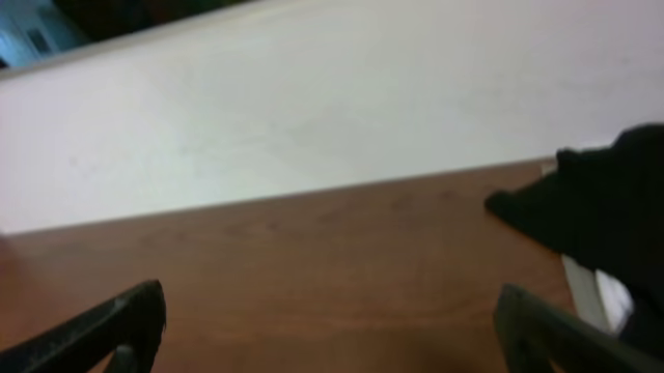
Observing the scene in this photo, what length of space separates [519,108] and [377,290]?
1.350ft

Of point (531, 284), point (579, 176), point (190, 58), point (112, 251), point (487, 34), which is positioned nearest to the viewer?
point (531, 284)

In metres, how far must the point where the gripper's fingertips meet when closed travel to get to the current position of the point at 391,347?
0.338

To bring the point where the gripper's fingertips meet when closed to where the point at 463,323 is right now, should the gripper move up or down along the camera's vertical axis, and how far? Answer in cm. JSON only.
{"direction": "down", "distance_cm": 12.7}

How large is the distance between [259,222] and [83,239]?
0.445 metres

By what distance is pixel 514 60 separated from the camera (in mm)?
553

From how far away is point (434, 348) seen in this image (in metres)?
0.374

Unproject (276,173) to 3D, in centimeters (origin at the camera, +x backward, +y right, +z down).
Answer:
(-72.1, -11.2, -2.4)

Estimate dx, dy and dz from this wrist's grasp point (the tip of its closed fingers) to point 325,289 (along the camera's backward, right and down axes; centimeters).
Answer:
(-38.9, -0.5, 11.6)

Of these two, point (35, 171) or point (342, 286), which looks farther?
point (35, 171)

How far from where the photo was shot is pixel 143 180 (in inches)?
30.41

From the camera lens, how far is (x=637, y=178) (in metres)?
0.459

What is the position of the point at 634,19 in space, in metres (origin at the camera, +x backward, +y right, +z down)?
(-0.504, 0.460, -0.250)

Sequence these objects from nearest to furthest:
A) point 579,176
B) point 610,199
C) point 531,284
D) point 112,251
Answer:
point 531,284
point 610,199
point 579,176
point 112,251

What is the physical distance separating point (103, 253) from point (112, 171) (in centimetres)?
18.9

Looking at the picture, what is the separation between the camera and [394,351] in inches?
15.00

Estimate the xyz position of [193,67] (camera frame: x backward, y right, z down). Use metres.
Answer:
(-0.622, -0.251, -0.218)

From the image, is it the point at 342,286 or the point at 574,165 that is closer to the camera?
the point at 342,286

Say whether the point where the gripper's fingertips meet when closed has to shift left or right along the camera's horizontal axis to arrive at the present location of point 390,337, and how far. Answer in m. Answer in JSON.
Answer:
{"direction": "right", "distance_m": 0.073}

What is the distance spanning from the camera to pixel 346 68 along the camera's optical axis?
0.591 m

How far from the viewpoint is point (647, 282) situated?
0.343 meters

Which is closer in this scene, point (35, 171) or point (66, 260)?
point (66, 260)

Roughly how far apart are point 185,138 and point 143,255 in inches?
9.83

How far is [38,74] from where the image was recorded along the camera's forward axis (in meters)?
0.663

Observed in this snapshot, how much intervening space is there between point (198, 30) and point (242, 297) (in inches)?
18.05

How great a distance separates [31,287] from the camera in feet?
2.146

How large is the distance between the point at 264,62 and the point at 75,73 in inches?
15.14
